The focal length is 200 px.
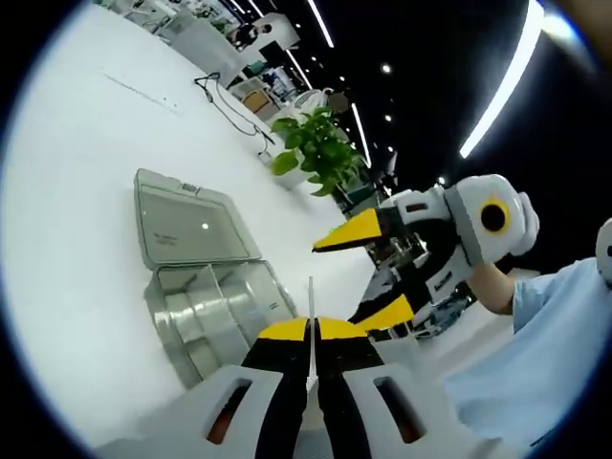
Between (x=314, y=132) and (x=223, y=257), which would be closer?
(x=223, y=257)

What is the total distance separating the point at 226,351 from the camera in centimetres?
16.6

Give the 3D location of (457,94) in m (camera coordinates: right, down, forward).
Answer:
(2.316, -2.116, 2.008)

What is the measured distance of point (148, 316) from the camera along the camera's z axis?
0.118 meters

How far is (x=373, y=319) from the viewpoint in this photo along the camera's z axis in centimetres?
11.5

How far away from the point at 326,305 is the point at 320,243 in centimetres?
35.5

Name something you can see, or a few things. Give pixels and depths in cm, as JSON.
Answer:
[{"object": "plant", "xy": [320, 143], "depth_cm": 61.5}]

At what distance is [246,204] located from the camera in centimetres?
39.8

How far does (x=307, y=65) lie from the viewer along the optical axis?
4.034m

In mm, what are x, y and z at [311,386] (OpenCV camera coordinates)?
(0, 228, 224)

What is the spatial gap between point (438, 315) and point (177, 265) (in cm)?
295.7

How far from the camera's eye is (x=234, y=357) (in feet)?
0.557

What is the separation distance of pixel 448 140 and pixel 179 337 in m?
4.252

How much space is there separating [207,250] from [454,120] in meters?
3.915

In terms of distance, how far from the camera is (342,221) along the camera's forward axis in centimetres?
155.8

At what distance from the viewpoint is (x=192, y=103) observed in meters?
0.405

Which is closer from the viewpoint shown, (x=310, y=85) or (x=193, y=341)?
(x=193, y=341)

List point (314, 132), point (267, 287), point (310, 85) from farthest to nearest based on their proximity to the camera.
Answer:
point (310, 85), point (314, 132), point (267, 287)
